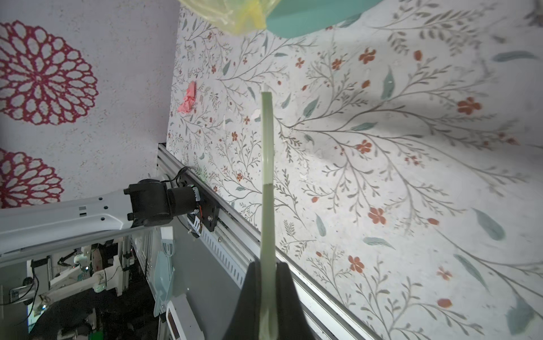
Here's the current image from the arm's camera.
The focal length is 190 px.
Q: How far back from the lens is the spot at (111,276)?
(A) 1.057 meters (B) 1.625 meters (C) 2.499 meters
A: A
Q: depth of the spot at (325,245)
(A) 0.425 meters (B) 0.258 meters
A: B
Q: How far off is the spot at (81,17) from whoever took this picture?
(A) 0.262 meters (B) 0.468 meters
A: B
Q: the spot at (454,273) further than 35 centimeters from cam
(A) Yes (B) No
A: B
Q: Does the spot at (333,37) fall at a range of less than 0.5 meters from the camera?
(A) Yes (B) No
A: A
